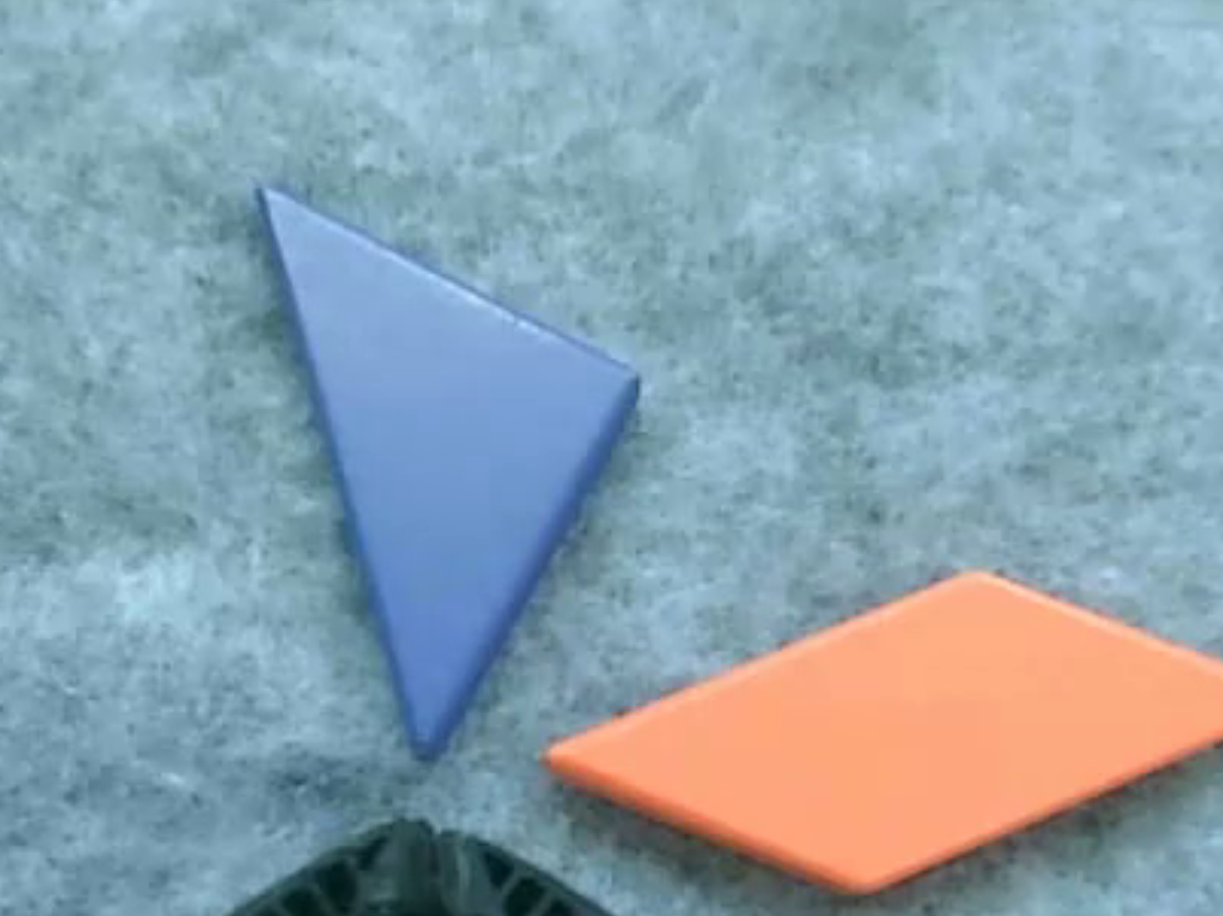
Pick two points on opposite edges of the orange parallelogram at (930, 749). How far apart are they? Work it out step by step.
Physical size ≈ 2.5 cm
Edge pixels: (871, 608), (973, 850)
Apparent size = sqrt((973 - 871)^2 + (850 - 608)^2) = 263 px
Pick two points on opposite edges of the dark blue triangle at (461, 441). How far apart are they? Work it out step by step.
Physical size ≈ 3.3 cm
Edge pixels: (335, 477), (636, 393)
Apparent size = sqrt((636 - 335)^2 + (477 - 393)^2) = 313 px
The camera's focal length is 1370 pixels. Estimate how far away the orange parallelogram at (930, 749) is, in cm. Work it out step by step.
Distance from the camera = focal length * physical size / apparent size = 1370 * 2.5 / 263 = 13.0 cm
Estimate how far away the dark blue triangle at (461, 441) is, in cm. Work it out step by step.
Distance from the camera = focal length * physical size / apparent size = 1370 * 3.3 / 313 = 14.4 cm
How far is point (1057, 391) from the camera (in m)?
0.150
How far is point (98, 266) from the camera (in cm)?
15.7
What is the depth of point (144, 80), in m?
0.162
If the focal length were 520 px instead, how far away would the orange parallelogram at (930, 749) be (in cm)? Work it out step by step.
Distance from the camera = focal length * physical size / apparent size = 520 * 2.5 / 263 = 4.9 cm
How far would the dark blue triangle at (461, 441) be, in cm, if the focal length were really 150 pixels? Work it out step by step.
Distance from the camera = focal length * physical size / apparent size = 150 * 3.3 / 313 = 1.6 cm
